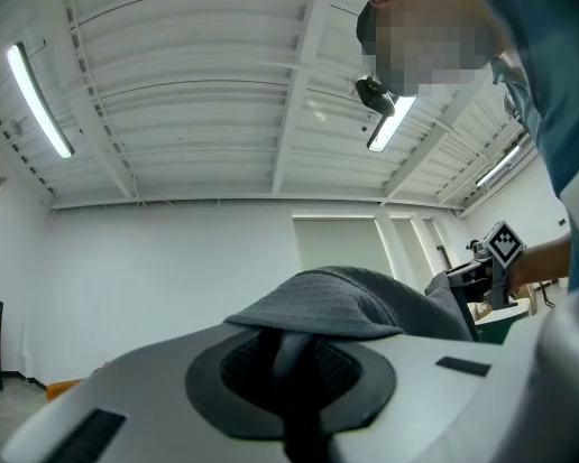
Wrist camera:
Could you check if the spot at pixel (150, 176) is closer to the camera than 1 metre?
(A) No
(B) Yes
A
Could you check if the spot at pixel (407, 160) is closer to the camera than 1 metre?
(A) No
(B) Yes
A
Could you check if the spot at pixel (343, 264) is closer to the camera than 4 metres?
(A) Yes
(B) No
A
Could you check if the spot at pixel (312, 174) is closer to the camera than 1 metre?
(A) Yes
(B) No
B
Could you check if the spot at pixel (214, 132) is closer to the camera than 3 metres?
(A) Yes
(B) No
A
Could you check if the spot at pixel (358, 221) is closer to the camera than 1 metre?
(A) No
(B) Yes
A
